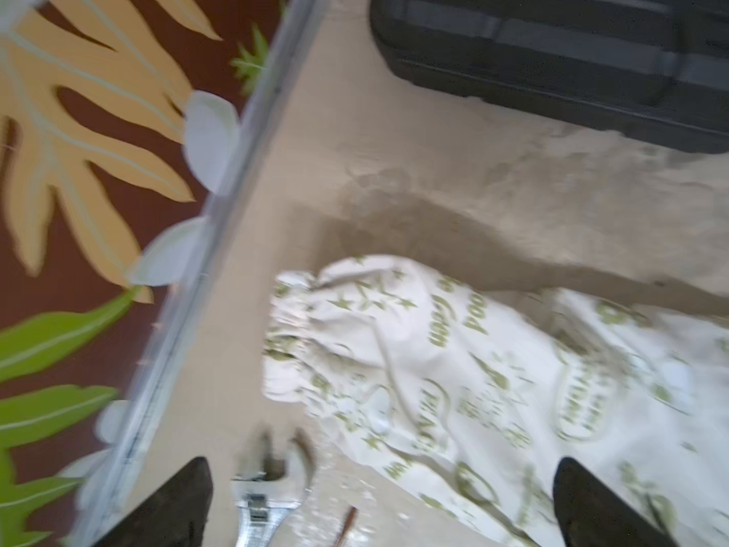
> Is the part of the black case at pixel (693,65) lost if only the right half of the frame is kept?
no
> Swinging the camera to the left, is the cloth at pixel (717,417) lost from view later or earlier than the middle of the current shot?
earlier
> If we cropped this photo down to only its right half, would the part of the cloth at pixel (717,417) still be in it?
yes
